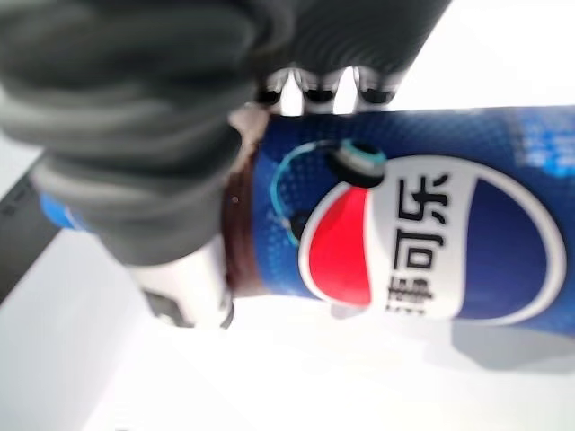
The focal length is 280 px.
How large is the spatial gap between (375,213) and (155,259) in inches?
2.27

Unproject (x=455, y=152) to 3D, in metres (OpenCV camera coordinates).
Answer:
(0.048, -0.021, 0.076)

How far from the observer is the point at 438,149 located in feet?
0.254

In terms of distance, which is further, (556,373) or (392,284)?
(556,373)

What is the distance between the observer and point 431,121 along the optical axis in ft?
0.265

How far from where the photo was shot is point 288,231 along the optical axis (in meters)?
0.085

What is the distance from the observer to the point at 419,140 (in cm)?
8.0

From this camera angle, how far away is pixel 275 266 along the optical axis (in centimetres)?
8.7

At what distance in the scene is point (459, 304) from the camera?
8.1 centimetres

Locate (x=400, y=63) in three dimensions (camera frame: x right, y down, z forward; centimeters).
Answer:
(3.3, -4.3, 7.4)

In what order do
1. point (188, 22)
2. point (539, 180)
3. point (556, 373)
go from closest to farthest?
1. point (188, 22)
2. point (539, 180)
3. point (556, 373)

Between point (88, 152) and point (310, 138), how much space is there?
0.057 metres

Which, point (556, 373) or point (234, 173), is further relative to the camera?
point (556, 373)

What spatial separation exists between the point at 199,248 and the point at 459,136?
74mm

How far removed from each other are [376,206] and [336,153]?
1.9cm

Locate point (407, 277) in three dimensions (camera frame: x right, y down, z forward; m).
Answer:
(0.038, 0.014, 0.082)

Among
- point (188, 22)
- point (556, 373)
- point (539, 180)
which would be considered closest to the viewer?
point (188, 22)

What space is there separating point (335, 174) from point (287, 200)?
0.015m

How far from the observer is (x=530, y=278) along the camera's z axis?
0.072 metres

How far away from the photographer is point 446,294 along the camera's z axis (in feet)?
0.263

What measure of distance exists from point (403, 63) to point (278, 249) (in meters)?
0.060

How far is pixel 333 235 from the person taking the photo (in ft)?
0.269

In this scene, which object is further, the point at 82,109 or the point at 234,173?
the point at 234,173
